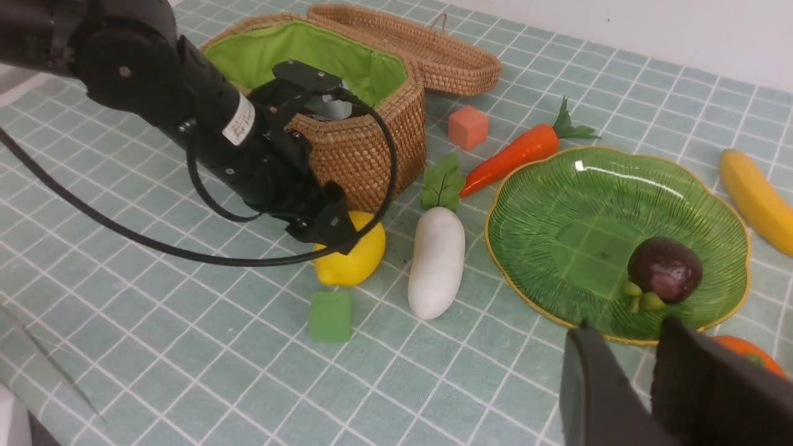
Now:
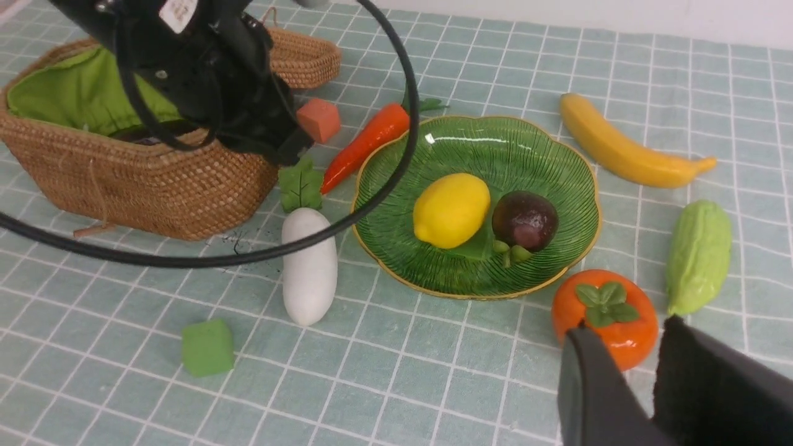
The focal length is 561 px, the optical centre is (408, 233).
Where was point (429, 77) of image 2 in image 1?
[585, 106]
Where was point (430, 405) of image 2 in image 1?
[530, 430]
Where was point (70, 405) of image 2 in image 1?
[200, 338]
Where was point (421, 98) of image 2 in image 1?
[573, 124]
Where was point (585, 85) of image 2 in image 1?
[750, 144]
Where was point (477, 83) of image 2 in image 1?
[634, 120]
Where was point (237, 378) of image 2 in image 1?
[350, 352]
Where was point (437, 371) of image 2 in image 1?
[542, 398]
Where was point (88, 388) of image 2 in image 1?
[218, 326]
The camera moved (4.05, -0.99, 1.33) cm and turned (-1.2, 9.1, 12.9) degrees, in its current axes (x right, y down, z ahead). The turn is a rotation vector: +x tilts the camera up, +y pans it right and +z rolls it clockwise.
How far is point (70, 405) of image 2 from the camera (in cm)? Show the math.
In image 1: (200, 338)
Lens distortion: small
Without the rotation = (200, 338) rotated by (1.2, -9.1, -12.9) degrees = (124, 390)
Parallax in x = 124 - 70 = 54 px
Pixels from centre = 124 - 408 = -284 px
Depth = (focal length * move right - pixels from centre * move ahead) / parallax = (561 * 4.05 - (-284) * 1.33) / 54 = (2272.05 - (-377.72)) / 54 = 2649.77 / 54 = 49.1 cm
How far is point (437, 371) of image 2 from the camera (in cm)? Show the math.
In image 1: (542, 398)
Lens distortion: small
Without the rotation = (542, 398) rotated by (1.2, -9.1, -12.9) degrees = (481, 358)
Parallax in x = 481 - 437 = 44 px
Pixels from centre = 481 - 408 = 73 px
Depth = (focal length * move right - pixels from centre * move ahead) / parallax = (561 * 4.05 - 73 * 1.33) / 44 = (2272.05 - 97.09) / 44 = 2174.96 / 44 = 49.4 cm
